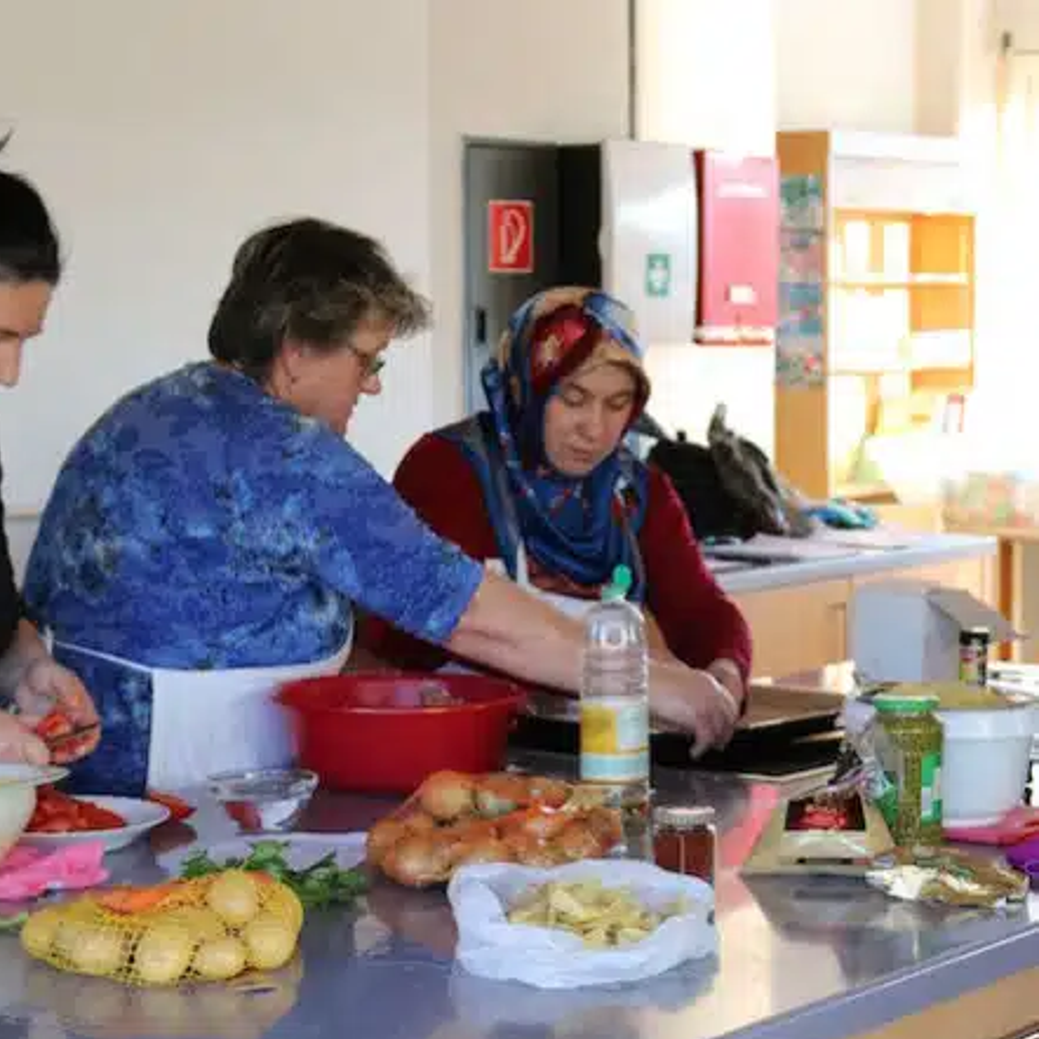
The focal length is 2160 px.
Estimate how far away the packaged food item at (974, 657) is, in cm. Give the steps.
Edge pixels: (975, 627), (973, 685)
True size ≈ 7.3 cm
Size in the image = sqrt((975 - 973)^2 + (685 - 627)^2) = 58 px
Distance = focal length * true size / size in the image = 2160 * 7.3 / 58 = 271.9 cm
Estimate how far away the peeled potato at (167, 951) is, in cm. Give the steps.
Edge pixels: (133, 954), (193, 954)
True size ≈ 4.9 cm
Size in the image = 193 - 133 = 60 px
Distance = focal length * true size / size in the image = 2160 * 4.9 / 60 = 176.4 cm
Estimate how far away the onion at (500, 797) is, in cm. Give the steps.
Edge pixels: (475, 794), (526, 794)
True size ≈ 5.1 cm
Size in the image = 526 - 475 = 51 px
Distance = focal length * true size / size in the image = 2160 * 5.1 / 51 = 216.0 cm
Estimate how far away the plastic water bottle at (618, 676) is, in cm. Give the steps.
Edge pixels: (617, 565), (617, 790)
True size ≈ 24.2 cm
Size in the image = 790 - 565 = 225 px
Distance = focal length * true size / size in the image = 2160 * 24.2 / 225 = 232.3 cm
